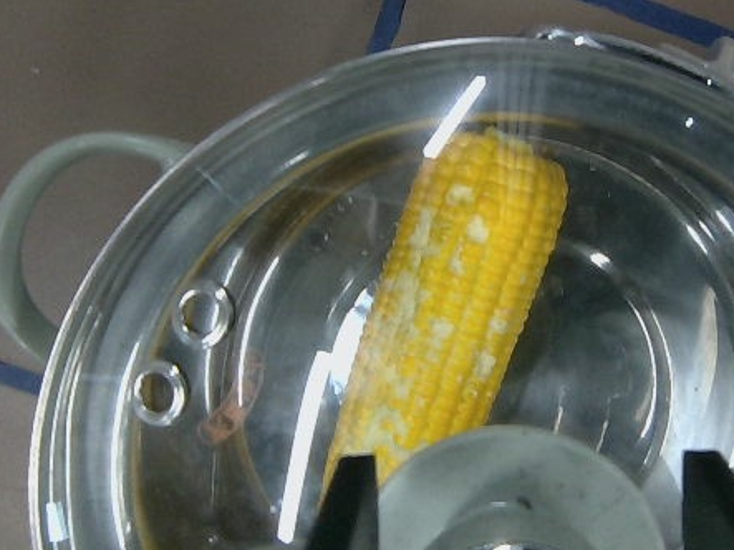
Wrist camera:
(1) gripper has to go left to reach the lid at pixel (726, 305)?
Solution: Nope.
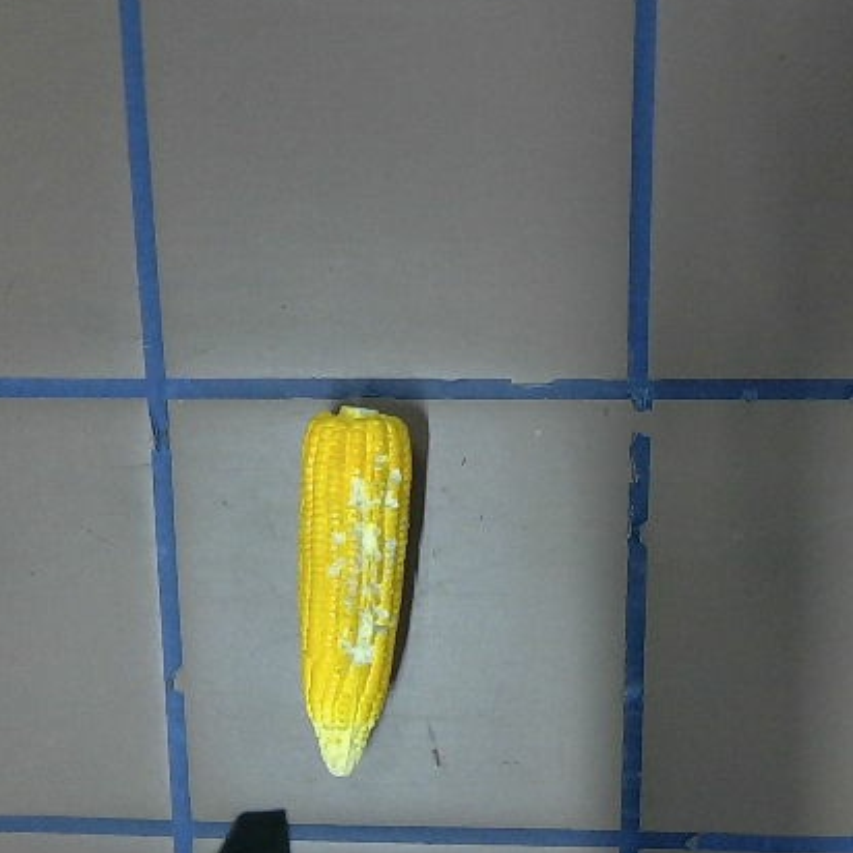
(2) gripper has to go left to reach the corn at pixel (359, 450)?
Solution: Yep.
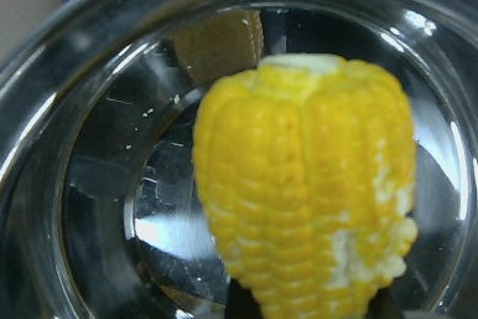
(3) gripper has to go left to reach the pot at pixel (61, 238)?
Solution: Yep.
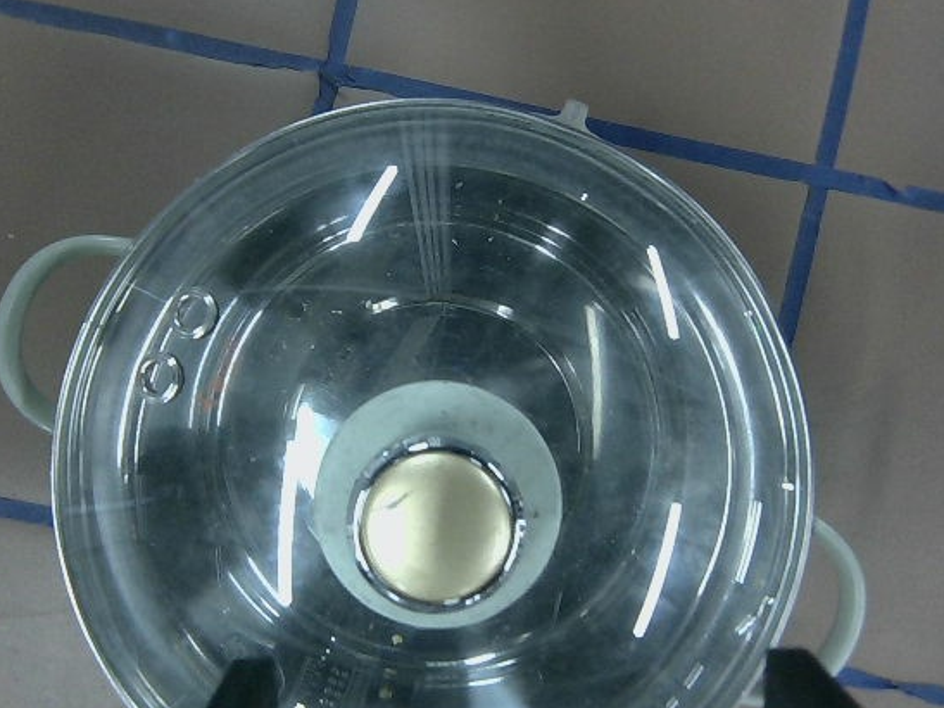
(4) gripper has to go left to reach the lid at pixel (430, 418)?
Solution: Yep.
